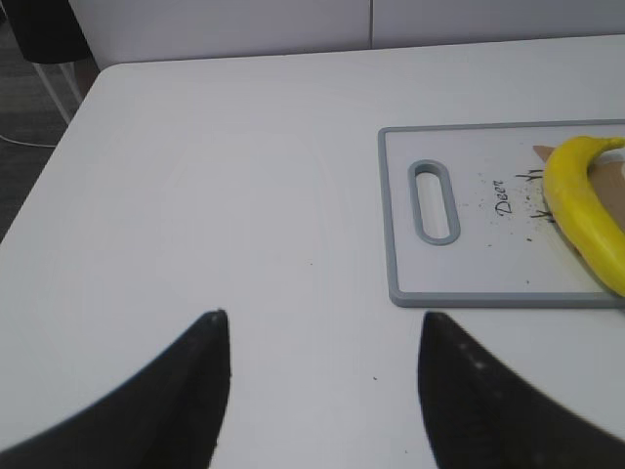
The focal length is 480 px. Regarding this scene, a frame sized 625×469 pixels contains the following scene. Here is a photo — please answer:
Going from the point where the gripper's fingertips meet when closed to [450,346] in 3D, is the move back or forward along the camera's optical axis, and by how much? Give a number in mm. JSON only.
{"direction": "back", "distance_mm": 22}

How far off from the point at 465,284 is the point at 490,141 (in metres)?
0.19

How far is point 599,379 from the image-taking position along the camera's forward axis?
345mm

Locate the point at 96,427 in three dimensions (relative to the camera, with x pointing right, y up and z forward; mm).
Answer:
(-32, -30, 71)

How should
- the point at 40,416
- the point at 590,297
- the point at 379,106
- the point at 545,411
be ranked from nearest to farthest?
the point at 545,411 → the point at 40,416 → the point at 590,297 → the point at 379,106

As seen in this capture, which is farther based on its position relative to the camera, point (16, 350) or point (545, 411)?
point (16, 350)

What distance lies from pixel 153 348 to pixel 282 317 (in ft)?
0.34

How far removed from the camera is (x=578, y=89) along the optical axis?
1.875 feet

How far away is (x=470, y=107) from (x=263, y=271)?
31.8 cm

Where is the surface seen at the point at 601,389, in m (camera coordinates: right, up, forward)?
(0.201, -0.119, 0.340)

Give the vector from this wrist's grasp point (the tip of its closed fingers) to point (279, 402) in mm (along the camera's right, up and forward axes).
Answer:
(-27, -99, 228)

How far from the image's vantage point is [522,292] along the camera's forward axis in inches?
15.32

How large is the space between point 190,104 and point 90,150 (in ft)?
0.44

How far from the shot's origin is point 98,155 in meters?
0.56

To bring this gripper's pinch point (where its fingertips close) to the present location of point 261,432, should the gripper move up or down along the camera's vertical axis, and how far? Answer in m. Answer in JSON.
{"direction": "down", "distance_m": 0.115}

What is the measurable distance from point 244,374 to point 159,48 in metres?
0.51

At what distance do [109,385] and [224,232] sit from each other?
0.537 feet

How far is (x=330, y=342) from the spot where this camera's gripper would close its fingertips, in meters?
0.27

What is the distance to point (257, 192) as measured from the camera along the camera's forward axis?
495 mm

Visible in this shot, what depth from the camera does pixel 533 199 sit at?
454 mm

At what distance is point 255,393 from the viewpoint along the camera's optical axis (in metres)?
0.35

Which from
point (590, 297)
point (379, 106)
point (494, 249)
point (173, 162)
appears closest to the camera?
point (590, 297)

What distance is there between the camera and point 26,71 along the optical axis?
81.09 inches

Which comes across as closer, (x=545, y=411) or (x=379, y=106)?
(x=545, y=411)

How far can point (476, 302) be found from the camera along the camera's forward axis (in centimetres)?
38.8

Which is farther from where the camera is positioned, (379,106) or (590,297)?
(379,106)

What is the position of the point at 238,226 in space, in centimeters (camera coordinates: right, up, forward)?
(-7.4, -0.6, 46.6)
